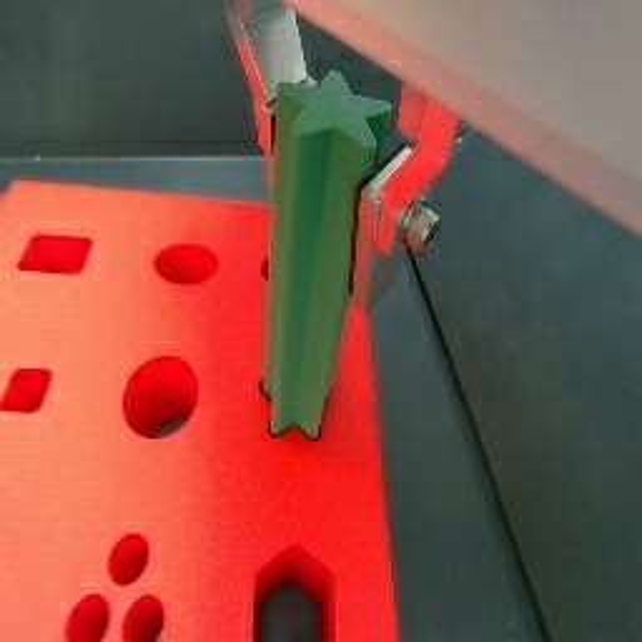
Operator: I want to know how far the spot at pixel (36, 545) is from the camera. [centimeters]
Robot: 15.4
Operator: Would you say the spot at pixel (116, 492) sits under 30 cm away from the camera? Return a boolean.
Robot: True
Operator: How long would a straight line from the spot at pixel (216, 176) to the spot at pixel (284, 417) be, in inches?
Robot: 9.2
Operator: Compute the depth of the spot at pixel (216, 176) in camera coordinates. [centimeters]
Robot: 35.9
